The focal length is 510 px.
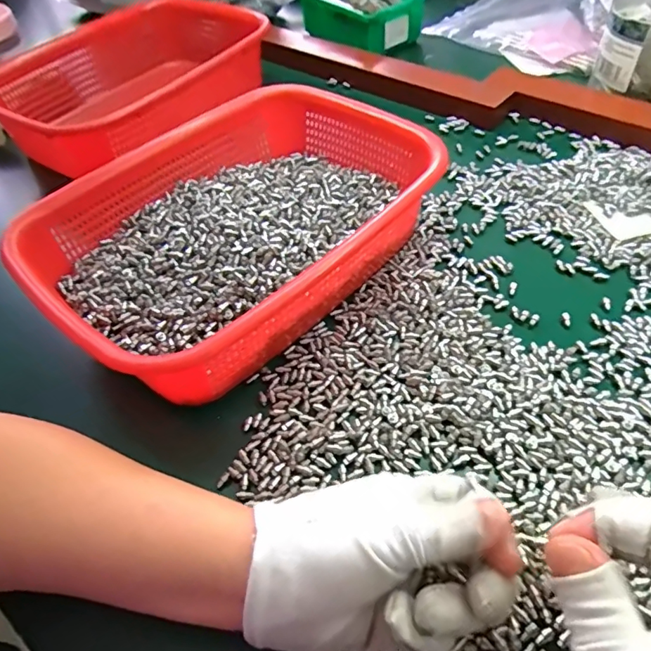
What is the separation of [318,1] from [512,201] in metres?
0.409

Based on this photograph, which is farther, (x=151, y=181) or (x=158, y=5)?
(x=158, y=5)

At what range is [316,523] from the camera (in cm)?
20.5

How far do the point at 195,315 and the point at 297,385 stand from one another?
8.2 cm

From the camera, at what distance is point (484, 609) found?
0.618 ft

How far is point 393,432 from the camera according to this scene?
30.2 cm

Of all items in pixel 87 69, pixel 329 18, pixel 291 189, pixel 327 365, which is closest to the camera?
pixel 327 365

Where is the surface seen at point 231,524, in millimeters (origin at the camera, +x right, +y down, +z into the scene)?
(-40, 84, 213)

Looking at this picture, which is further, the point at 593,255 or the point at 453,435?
the point at 593,255

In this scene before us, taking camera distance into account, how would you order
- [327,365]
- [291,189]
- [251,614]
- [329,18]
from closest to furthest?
[251,614]
[327,365]
[291,189]
[329,18]

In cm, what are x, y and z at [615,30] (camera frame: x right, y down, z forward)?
(27.1, -27.5, 48.4)

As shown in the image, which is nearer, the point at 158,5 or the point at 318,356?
the point at 318,356

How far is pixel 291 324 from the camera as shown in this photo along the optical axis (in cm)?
33.1

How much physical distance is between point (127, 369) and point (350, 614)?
0.520 feet

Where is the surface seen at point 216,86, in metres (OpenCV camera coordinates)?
(-0.113, -0.247, 0.533)

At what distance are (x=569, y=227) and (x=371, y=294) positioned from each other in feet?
0.570

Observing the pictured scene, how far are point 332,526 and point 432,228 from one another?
0.285 metres

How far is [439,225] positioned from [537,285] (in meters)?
0.095

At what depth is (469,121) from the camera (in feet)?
1.744

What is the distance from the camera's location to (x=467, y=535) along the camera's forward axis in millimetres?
195

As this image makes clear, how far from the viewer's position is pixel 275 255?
362mm

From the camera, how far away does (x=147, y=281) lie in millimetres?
358

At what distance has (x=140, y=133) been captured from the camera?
484 mm
